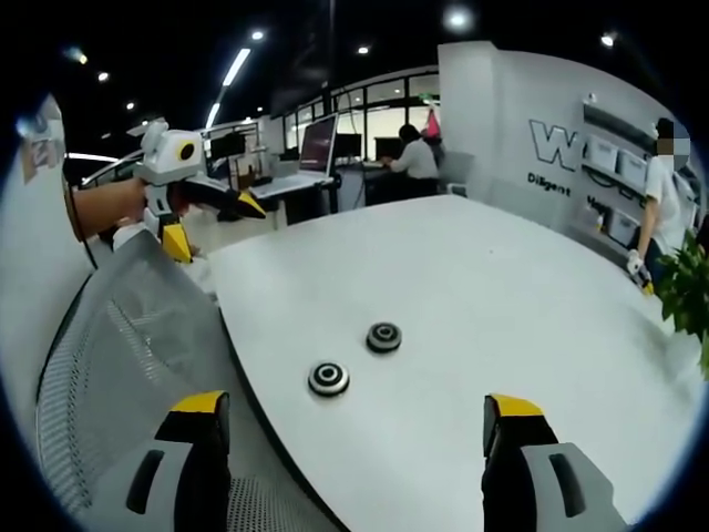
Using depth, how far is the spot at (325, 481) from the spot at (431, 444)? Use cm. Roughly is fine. ~10cm
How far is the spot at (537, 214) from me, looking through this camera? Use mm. ~905mm
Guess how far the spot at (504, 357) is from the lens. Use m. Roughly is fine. ~0.26m
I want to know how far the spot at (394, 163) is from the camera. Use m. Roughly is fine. ~2.02m
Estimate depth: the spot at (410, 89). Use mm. ~2642mm
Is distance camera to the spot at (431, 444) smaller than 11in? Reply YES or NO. YES
